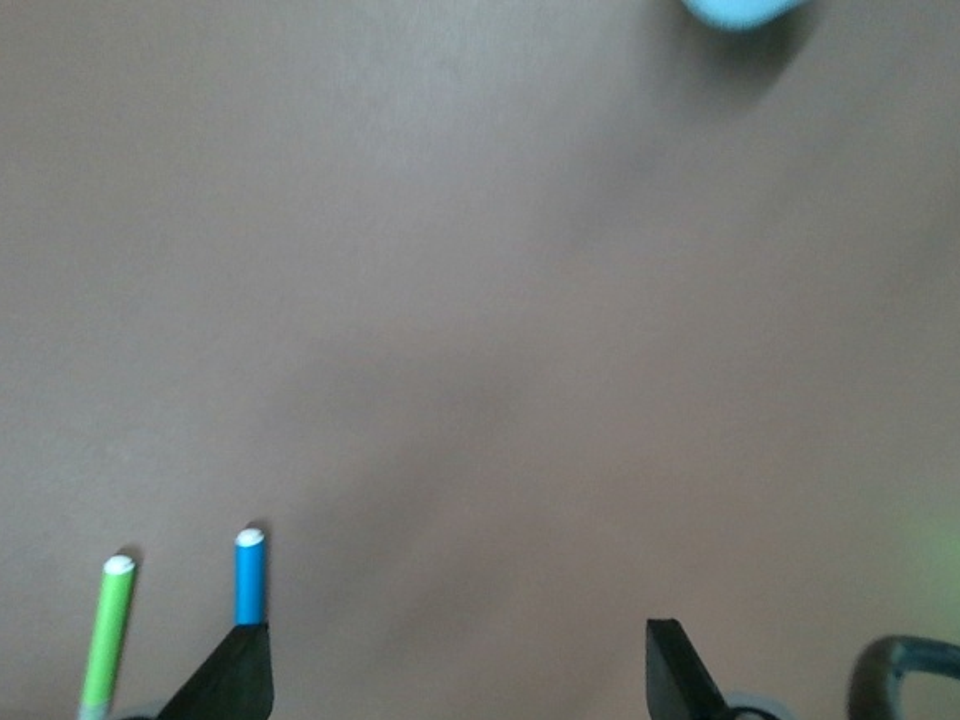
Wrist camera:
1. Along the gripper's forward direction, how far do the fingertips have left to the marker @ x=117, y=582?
0.20 meters
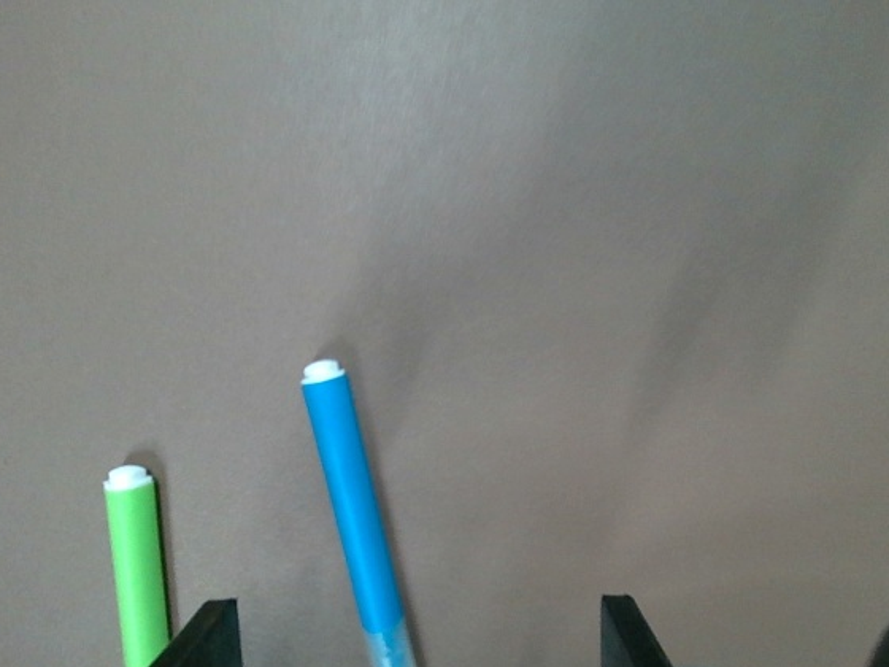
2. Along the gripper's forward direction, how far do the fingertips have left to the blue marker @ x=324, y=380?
0.04 meters
